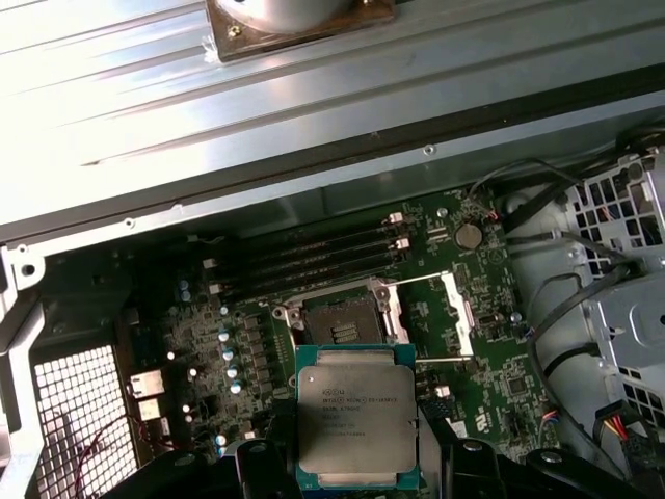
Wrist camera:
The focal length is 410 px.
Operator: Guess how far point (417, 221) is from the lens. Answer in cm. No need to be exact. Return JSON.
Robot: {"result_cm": 33}
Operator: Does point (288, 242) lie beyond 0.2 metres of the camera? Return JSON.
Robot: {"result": true}
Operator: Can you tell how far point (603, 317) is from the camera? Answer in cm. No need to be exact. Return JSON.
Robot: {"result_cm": 24}
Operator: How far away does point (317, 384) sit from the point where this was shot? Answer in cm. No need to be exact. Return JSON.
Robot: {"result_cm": 15}
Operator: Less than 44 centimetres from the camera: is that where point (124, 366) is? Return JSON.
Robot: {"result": true}
